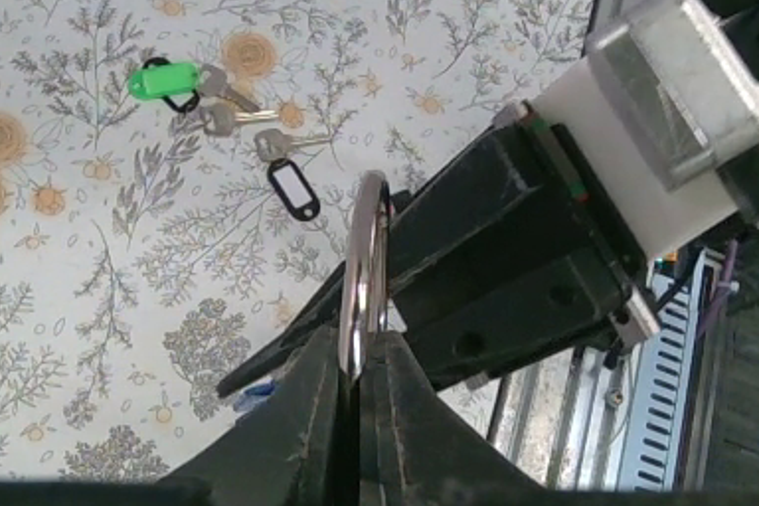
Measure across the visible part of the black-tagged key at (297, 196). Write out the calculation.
Physical span ≈ 4.7 cm
Opposite edges: (277, 162), (311, 219)
Span in the image = sqrt((311 - 277)^2 + (219 - 162)^2) = 66 px
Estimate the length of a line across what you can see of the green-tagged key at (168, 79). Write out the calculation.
Physical span ≈ 4.7 cm
Opposite edges: (129, 86), (198, 75)
Span in the image = sqrt((198 - 129)^2 + (86 - 75)^2) = 70 px
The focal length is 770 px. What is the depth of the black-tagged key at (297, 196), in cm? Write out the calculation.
Distance from the camera = focal length * physical span / span in the image = 770 * 4.7 / 66 = 54.8 cm
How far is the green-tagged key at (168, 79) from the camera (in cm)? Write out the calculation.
Distance from the camera = focal length * physical span / span in the image = 770 * 4.7 / 70 = 51.7 cm
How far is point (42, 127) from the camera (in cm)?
50.3
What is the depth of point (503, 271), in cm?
22.8
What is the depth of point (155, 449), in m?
0.451
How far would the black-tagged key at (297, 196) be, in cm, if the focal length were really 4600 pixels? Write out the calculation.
Distance from the camera = focal length * physical span / span in the image = 4600 * 4.7 / 66 = 327.6 cm
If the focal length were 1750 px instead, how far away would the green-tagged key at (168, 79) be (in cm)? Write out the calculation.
Distance from the camera = focal length * physical span / span in the image = 1750 * 4.7 / 70 = 117.5 cm
